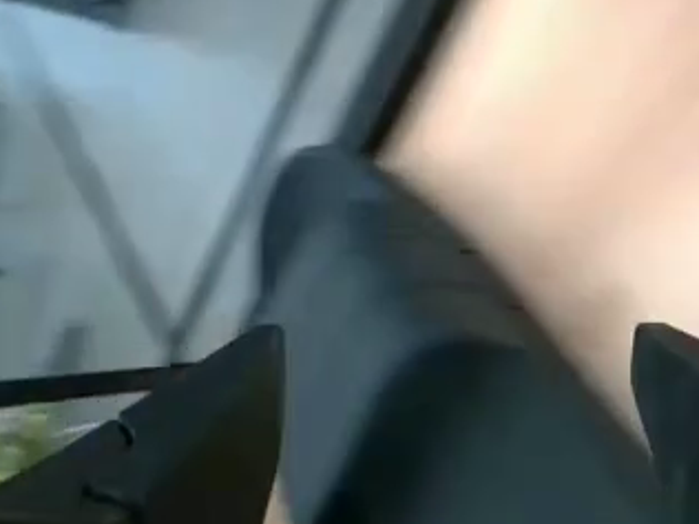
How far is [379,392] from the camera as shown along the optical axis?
177mm

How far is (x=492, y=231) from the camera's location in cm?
27.4

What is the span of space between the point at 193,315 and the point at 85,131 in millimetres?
1038

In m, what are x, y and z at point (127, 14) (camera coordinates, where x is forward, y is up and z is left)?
(2.469, 0.856, 0.765)

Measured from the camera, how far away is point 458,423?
194mm

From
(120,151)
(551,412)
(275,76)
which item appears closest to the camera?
(551,412)

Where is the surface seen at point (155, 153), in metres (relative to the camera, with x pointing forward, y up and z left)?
(2.289, 0.345, 0.610)

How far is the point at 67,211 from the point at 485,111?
9.077 ft

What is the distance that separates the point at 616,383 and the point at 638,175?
69 mm

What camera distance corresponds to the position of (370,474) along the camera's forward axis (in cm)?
20.4

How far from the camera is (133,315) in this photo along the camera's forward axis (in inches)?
93.12

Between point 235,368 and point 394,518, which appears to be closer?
point 235,368

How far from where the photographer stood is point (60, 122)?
9.451ft

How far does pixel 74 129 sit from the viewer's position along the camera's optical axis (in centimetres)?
278.4

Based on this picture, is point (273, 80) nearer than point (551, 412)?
No

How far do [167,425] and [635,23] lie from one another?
0.704 ft

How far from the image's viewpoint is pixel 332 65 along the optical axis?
65.64 inches

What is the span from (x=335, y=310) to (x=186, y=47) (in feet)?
7.003

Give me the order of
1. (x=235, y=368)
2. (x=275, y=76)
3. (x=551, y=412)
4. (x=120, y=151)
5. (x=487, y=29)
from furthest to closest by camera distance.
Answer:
(x=120, y=151) → (x=275, y=76) → (x=487, y=29) → (x=551, y=412) → (x=235, y=368)

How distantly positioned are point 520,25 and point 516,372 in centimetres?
14.7

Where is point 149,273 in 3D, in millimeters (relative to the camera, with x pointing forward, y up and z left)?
(2292, -32, 626)

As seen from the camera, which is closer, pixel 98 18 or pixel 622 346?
pixel 622 346

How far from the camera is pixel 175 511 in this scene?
0.071 meters
